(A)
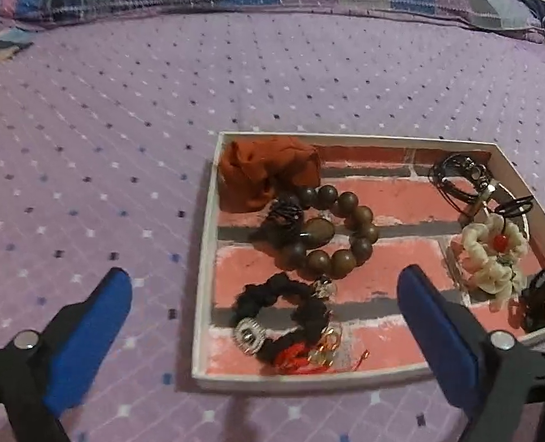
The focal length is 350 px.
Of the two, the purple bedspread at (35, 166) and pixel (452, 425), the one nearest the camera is pixel (452, 425).
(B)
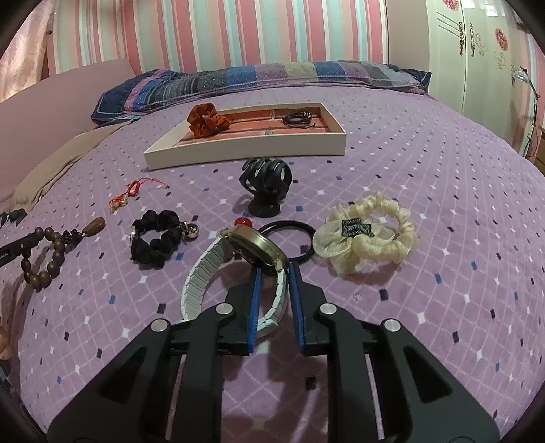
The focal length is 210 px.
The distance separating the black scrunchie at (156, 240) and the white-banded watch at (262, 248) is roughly 10.7 cm.
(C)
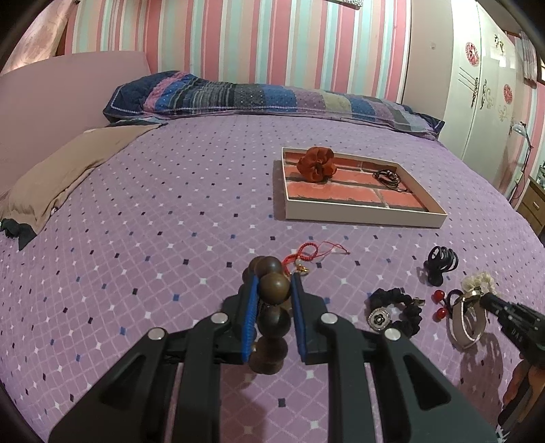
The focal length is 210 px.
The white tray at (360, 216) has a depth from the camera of 32.0 cm.
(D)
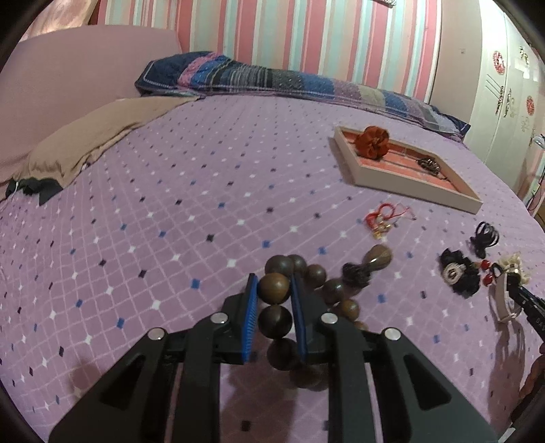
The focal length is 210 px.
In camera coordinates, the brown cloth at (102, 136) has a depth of 37.7 cm.
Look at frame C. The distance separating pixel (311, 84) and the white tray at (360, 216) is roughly 162.0 cm.
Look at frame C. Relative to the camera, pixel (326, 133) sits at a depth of 76.1 cm.
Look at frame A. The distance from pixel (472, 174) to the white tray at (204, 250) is 32.3 cm.
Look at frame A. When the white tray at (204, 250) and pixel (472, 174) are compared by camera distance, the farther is pixel (472, 174).
